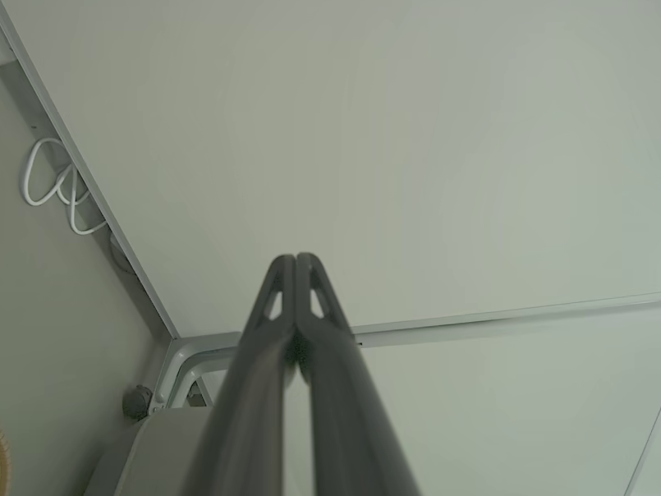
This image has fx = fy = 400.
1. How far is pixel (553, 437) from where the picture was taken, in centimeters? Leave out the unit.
109
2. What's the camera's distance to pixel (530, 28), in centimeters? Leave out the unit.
57
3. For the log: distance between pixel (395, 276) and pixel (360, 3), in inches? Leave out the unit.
19
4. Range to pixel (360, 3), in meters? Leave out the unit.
0.55
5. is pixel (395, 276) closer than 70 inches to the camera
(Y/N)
Y
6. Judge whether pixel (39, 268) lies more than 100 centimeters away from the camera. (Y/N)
N
